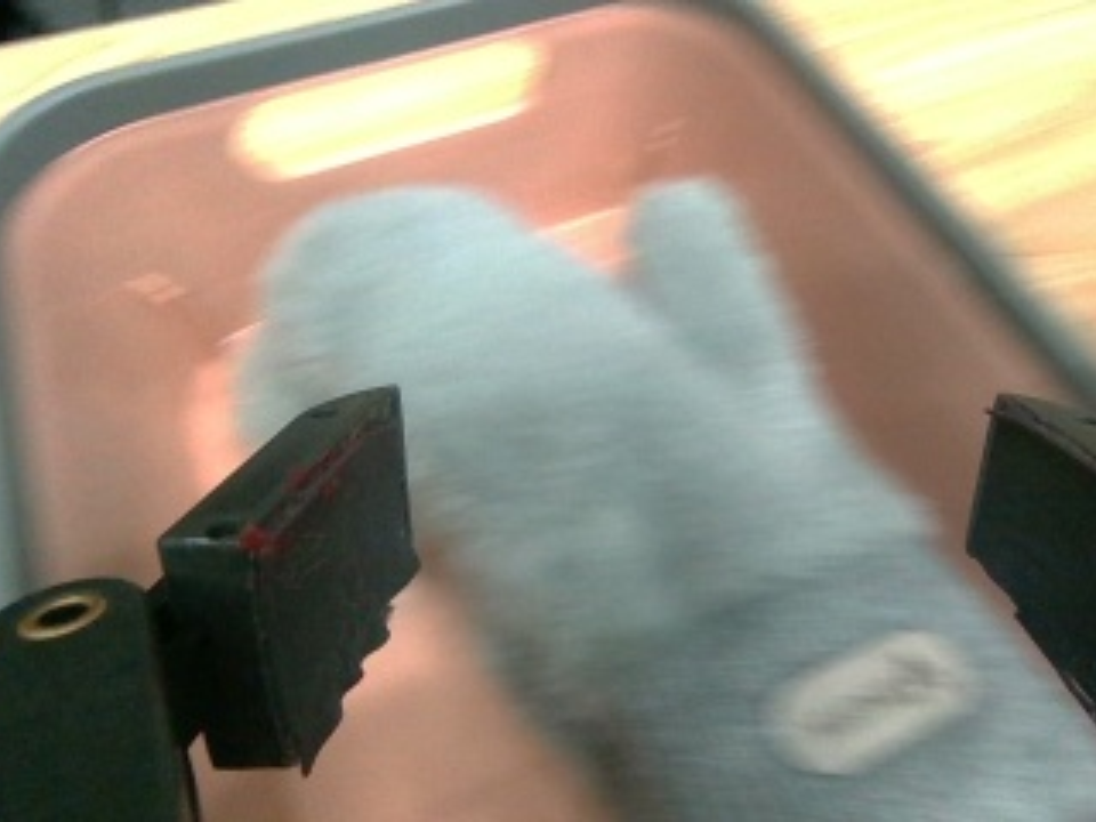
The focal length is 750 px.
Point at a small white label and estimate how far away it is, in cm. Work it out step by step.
Position in the image: (888, 693)
Opposite edges: (849, 655), (896, 750)
Apparent size = sqrt((896 - 849)**2 + (750 - 655)**2) = 106 px
True size ~ 1.7 cm
Distance = focal length * true size / apparent size = 750 * 1.7 / 106 = 12.0 cm
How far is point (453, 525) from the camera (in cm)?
14.9
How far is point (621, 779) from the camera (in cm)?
12.2
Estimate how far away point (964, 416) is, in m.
0.174
